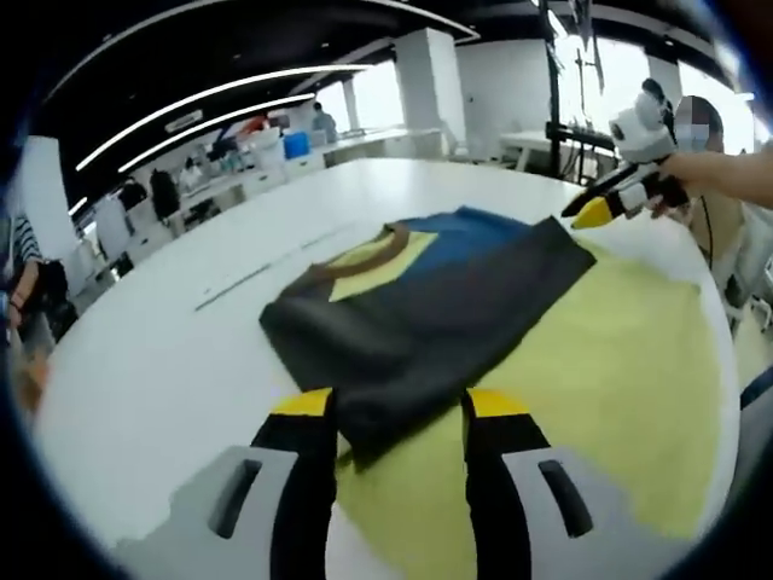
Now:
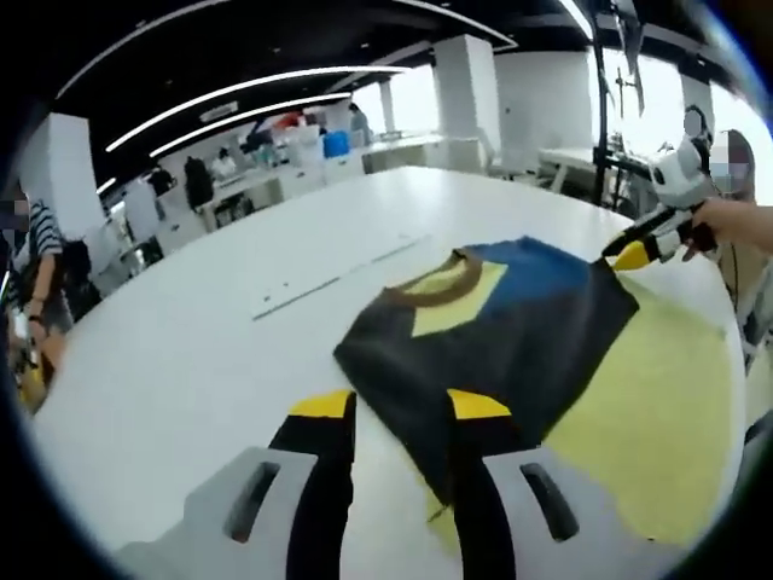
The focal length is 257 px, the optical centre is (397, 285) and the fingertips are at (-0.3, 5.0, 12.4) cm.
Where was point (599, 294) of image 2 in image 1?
[546, 252]
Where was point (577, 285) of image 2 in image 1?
[514, 246]
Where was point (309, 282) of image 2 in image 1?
[245, 270]
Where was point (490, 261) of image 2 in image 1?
[419, 231]
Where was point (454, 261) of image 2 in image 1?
[384, 235]
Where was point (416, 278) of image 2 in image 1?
[342, 253]
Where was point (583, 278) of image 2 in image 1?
[521, 239]
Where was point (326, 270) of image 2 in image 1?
[263, 257]
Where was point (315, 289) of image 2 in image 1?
[248, 277]
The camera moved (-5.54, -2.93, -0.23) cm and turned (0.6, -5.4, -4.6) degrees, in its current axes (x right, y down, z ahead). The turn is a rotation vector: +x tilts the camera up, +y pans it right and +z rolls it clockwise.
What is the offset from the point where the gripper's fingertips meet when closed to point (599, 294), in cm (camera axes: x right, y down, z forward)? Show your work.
In image 1: (546, 252)
Lens distortion: too large to triangulate
Depth by eye ≈ 22.5 cm
Right of the camera ≈ 23.0 cm
Down from the camera ≈ 0.9 cm
From the fingertips = (right, down, depth) − fingertips = (23.0, 0.9, 22.5) − (-0.3, 5.0, 12.4) = (23.3, -4.1, 10.1) cm
Is that point where the fingertips would close? no
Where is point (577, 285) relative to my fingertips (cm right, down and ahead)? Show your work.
In image 1: (514, 246)
Lens distortion: too large to triangulate
Depth by eye ≈ 24.2 cm
Right of the camera ≈ 20.7 cm
Down from the camera ≈ 0.0 cm
From the fingertips = (right, down, depth) − fingertips = (20.7, 0.0, 24.2) − (-0.3, 5.0, 12.4) = (21.0, -5.0, 11.8) cm
Is that point where the fingertips would close? no
